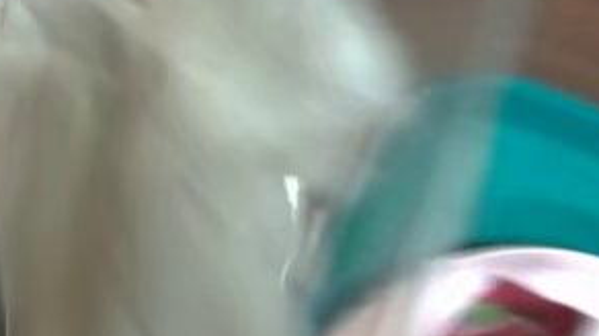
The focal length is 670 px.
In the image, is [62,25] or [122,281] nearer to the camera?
[122,281]

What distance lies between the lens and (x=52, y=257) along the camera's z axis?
0.225 meters

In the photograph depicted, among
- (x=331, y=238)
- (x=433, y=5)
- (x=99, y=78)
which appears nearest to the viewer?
(x=99, y=78)

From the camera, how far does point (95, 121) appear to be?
0.233 meters

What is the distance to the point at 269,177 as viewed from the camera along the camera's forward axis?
248mm

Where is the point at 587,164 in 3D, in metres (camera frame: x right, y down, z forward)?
(0.109, 0.000, 0.284)

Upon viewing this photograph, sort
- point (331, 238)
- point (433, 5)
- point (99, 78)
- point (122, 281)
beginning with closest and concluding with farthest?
point (122, 281) → point (99, 78) → point (331, 238) → point (433, 5)

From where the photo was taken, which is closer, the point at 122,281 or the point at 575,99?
the point at 122,281

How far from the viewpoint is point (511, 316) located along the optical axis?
9.83 inches

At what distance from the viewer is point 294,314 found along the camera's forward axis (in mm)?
246

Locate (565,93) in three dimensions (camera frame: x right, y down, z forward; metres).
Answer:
(0.101, -0.029, 0.286)

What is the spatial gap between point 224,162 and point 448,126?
0.294 feet

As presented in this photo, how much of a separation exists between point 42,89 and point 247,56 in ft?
0.253

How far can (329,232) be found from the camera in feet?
0.841

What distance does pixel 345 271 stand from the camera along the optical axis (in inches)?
10.09

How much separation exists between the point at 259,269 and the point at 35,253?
0.081 metres

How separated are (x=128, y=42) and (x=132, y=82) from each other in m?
0.016

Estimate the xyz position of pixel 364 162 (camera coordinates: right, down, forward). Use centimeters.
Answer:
(2.3, -0.2, 26.1)

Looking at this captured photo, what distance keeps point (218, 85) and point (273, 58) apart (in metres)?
0.025

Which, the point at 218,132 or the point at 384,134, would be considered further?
the point at 384,134

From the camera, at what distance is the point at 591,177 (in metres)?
0.284

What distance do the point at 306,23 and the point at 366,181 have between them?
0.064 meters

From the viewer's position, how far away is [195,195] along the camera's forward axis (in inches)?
9.06
